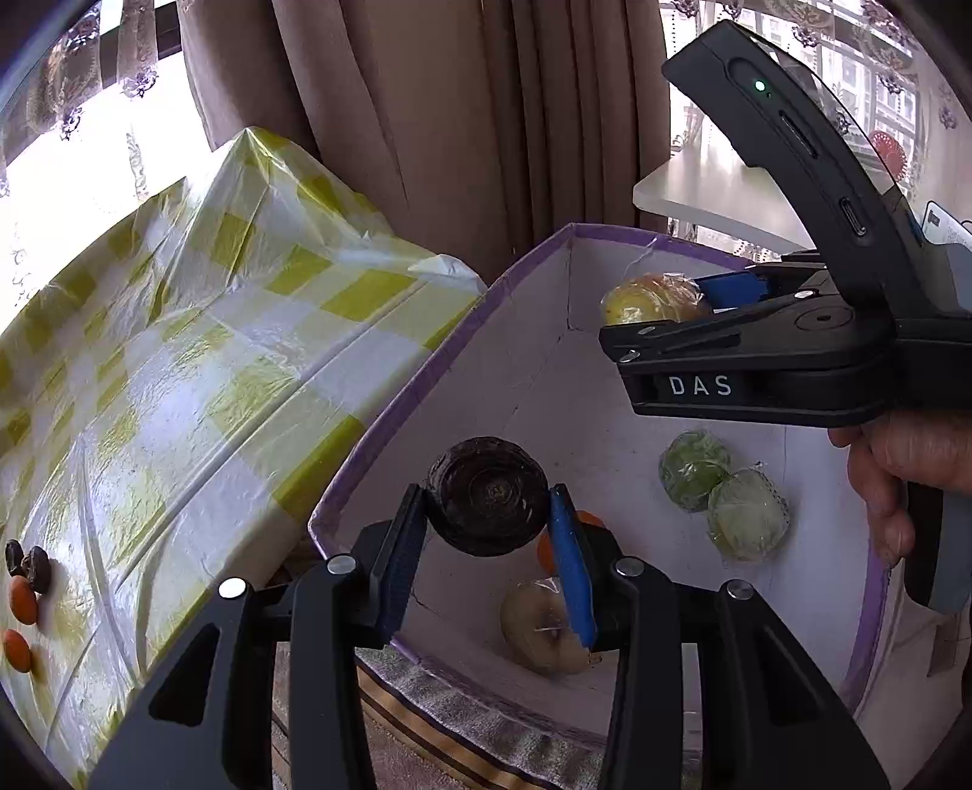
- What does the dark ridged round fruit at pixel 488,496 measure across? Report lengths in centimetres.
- 3.9 cm.
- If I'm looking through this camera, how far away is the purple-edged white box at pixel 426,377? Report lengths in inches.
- 7.4 in.
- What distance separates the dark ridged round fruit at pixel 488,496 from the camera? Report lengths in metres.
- 0.113 m.
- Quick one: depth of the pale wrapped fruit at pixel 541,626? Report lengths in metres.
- 0.175 m.
